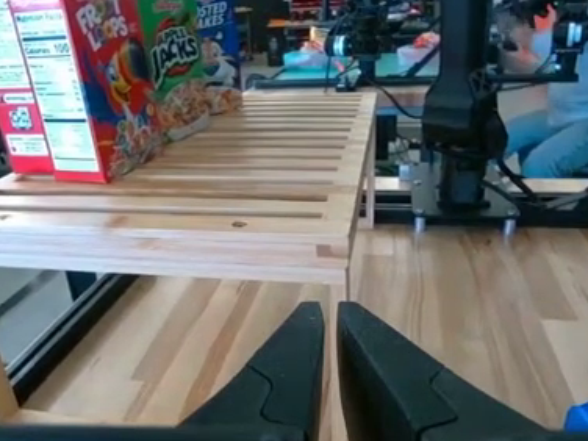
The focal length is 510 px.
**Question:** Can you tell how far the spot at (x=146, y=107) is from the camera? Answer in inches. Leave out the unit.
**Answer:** 14.3

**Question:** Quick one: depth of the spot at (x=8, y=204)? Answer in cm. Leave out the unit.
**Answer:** 30.6

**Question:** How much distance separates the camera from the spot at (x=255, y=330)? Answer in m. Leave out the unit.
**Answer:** 0.458

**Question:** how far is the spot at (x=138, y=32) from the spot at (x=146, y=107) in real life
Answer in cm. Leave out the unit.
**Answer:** 5.0

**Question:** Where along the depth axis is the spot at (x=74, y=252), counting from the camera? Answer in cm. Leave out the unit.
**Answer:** 27.1

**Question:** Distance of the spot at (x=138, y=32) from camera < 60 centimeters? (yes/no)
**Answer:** yes

